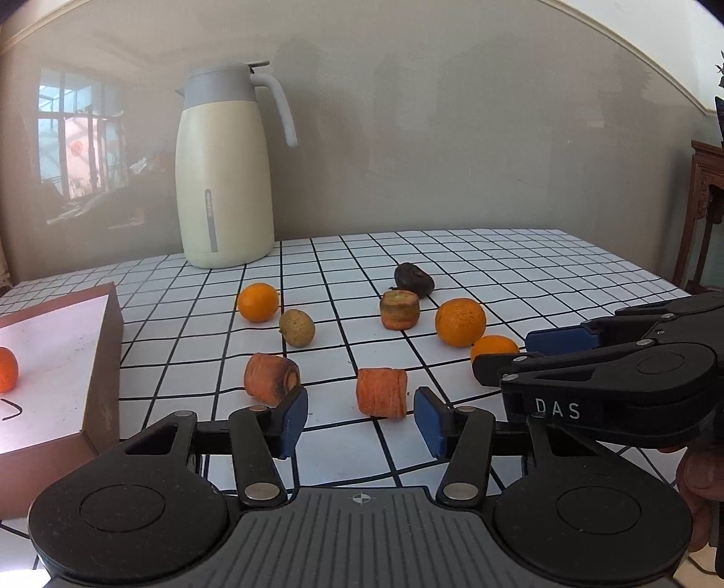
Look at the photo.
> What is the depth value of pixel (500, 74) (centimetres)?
About 49.5 cm.
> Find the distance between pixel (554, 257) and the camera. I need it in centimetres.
About 46.5 cm.
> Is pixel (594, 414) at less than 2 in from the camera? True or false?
False.
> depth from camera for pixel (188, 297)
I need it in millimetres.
About 340 mm.
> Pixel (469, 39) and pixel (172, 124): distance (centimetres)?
About 54.8 cm.
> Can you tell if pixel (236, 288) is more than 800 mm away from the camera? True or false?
False.
